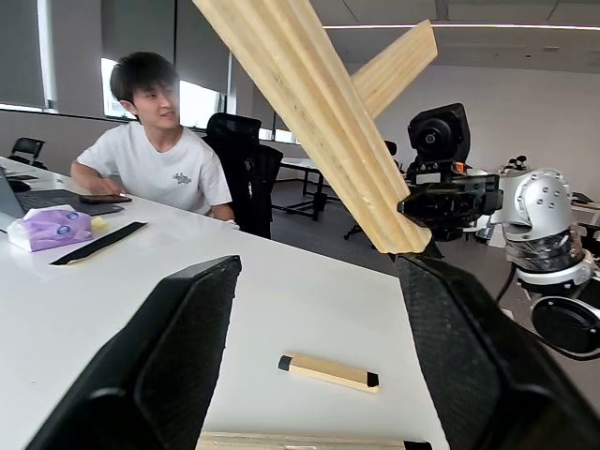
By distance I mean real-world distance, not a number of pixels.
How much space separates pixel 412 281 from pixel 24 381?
432mm

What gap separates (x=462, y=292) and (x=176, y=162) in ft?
3.859

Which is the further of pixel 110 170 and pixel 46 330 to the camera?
pixel 110 170

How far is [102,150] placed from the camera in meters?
1.029

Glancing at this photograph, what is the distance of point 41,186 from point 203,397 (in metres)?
1.299

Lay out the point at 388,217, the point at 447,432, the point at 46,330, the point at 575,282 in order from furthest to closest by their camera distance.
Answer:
the point at 46,330 > the point at 575,282 > the point at 388,217 > the point at 447,432

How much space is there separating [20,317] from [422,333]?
54.7cm

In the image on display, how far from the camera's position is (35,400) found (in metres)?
0.289

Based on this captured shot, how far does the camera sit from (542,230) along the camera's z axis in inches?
10.84

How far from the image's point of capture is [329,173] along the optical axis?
18.4 centimetres

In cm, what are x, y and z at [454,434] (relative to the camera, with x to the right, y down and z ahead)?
(3.2, 4.3, 6.3)

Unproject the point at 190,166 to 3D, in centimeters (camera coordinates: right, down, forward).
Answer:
(-45.0, -29.3, 108.3)

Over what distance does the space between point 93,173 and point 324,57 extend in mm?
1181

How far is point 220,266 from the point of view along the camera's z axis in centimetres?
8.5

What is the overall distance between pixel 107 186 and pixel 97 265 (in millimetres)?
552

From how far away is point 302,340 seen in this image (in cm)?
43.3

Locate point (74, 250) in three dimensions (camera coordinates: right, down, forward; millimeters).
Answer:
(-489, 16, 594)

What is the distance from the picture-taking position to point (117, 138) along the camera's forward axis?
1026 millimetres

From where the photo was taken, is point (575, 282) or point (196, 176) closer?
point (575, 282)

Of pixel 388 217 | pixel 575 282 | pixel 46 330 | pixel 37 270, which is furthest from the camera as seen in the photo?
pixel 37 270

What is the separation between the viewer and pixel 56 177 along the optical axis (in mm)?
1109

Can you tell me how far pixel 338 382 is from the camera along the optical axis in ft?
1.197

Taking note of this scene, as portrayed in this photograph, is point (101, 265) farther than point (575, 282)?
Yes
